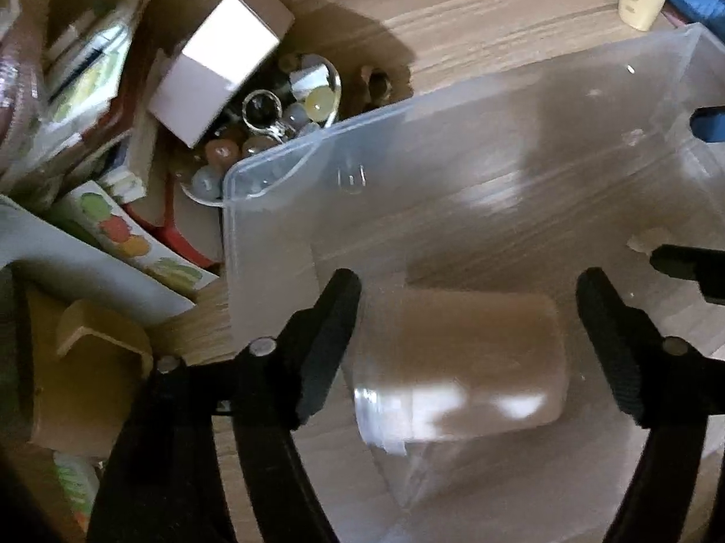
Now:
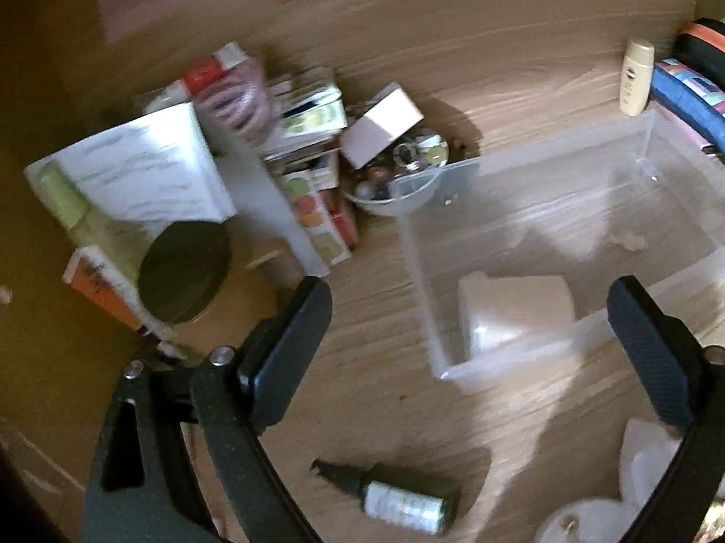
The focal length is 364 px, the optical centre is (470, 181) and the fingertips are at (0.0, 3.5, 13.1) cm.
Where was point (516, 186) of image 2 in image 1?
[470, 140]
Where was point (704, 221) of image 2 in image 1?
out of view
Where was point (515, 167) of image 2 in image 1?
[465, 108]
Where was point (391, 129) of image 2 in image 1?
[228, 71]
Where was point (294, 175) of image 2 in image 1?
[81, 191]
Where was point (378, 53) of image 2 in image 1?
out of view
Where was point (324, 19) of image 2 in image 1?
out of view
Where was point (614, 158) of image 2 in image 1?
[624, 95]
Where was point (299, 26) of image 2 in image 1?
out of view
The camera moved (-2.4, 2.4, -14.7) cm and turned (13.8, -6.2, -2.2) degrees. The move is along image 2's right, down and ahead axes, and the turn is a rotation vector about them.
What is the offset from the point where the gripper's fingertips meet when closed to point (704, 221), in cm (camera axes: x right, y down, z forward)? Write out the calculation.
Same point in image 1: out of view, so can't triangulate
Depth by eye: about 27.9 cm
Right of the camera: about 21.2 cm
Down from the camera: about 3.7 cm
Offset = (right, down, depth) - fingertips = (21.2, 3.7, 27.9) - (0.0, 3.5, 13.1) = (21.2, 0.2, 14.8) cm
Between the fingers? no
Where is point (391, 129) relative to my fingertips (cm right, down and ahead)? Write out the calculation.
Same point in image 1: (228, 71)
Lens distortion: too large to triangulate
Depth by eye: about 29.3 cm
Right of the camera: about -6.6 cm
Down from the camera: about -4.3 cm
Offset = (right, down, depth) - fingertips = (-6.6, -4.3, 29.3) - (0.0, 3.5, 13.1) = (-6.6, -7.8, 16.2) cm
Between the fingers? no
